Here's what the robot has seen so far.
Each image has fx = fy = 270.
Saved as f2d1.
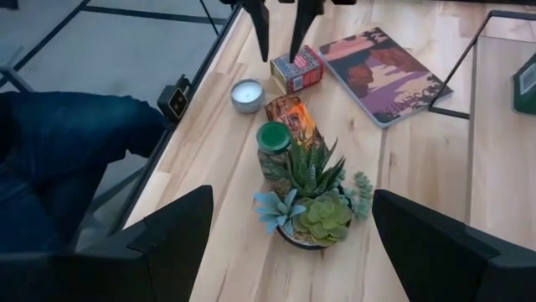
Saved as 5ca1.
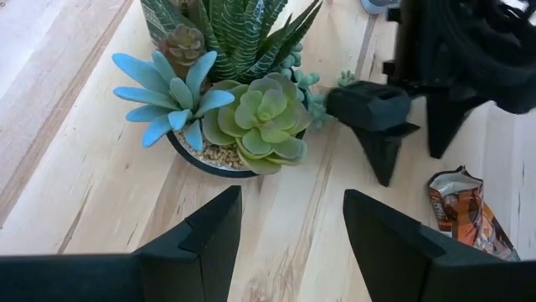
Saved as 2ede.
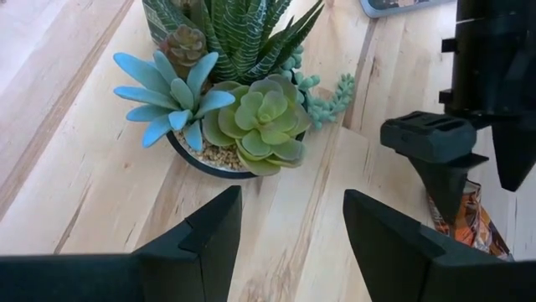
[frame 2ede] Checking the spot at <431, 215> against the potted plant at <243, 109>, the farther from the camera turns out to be the spot at <431, 215>.
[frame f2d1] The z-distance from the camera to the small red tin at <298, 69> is 0.486 metres.
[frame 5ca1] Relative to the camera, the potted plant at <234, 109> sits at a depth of 0.155 metres.
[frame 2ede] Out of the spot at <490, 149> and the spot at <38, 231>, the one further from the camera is the spot at <490, 149>.
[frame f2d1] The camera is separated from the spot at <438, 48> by 0.537 metres.
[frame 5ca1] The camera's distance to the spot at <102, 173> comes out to 0.206 metres.
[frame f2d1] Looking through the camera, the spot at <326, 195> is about 0.327 metres away.
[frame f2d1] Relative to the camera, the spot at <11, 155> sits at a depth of 0.596 metres.
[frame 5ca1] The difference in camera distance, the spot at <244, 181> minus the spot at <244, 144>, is 0.077 metres.
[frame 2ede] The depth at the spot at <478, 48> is 0.188 metres.
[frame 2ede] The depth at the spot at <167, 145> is 0.222 metres.
